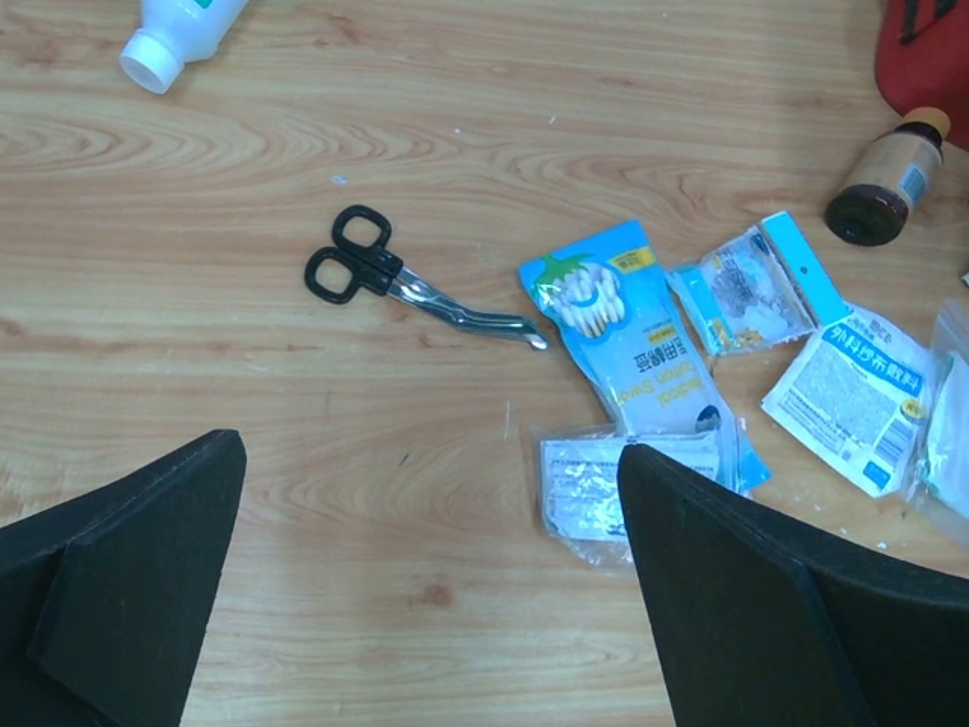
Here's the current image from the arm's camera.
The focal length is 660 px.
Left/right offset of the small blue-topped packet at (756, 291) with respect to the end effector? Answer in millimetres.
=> 196 millimetres right.
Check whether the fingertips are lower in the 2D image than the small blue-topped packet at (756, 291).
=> Yes.
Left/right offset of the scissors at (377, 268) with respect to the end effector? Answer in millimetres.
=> 34 millimetres left.
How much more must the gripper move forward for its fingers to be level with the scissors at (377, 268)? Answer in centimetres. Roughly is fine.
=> Roughly 21 centimetres.
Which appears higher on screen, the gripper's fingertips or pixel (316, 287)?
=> Pixel (316, 287).
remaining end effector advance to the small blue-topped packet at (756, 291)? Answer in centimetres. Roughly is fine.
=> Roughly 21 centimetres.
